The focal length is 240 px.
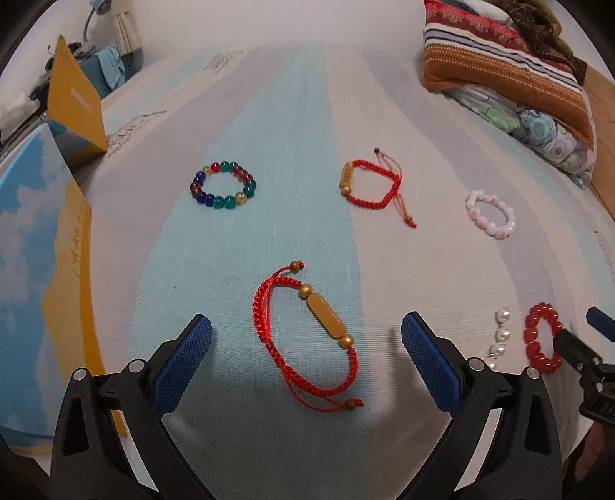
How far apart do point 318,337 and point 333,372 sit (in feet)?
0.071

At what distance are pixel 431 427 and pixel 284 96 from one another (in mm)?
490

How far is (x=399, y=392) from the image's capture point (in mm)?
107

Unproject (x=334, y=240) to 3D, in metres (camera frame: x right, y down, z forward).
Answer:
(0.020, -0.008, 0.163)

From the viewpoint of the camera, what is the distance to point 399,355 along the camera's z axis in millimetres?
120

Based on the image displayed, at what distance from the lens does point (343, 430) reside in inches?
3.79

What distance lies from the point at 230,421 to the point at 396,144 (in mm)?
324

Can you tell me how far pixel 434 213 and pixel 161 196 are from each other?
0.823 ft

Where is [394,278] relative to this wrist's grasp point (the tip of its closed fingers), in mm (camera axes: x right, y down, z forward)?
(59, -18, 18)

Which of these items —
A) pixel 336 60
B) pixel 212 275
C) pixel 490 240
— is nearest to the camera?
pixel 212 275

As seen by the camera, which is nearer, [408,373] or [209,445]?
[209,445]

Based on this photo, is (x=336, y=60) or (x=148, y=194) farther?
(x=336, y=60)

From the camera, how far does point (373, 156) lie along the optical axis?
238mm

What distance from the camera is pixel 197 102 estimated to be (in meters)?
0.368

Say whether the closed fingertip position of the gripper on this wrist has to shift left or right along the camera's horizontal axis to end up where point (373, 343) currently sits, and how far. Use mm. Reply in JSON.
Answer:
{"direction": "right", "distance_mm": 39}

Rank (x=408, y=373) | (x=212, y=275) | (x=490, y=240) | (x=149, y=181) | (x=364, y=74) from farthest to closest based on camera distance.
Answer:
(x=364, y=74)
(x=149, y=181)
(x=490, y=240)
(x=212, y=275)
(x=408, y=373)

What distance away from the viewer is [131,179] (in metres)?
0.206

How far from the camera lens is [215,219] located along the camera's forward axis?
0.172 m

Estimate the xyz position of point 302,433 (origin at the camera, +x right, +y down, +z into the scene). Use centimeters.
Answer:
(-0.2, 9.2, 9.5)

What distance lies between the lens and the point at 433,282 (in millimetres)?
148

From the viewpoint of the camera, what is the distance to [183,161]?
0.735 ft

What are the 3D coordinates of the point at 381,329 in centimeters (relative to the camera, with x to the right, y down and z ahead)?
(4.4, 4.5, 12.8)

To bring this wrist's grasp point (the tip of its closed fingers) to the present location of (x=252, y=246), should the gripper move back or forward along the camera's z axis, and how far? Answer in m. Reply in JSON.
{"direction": "forward", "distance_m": 0.029}

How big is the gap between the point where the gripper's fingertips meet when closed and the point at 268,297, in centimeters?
2.3

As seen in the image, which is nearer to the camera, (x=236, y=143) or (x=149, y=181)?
(x=149, y=181)

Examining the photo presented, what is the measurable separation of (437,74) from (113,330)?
2.989 feet

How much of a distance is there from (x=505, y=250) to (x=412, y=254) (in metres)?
0.118
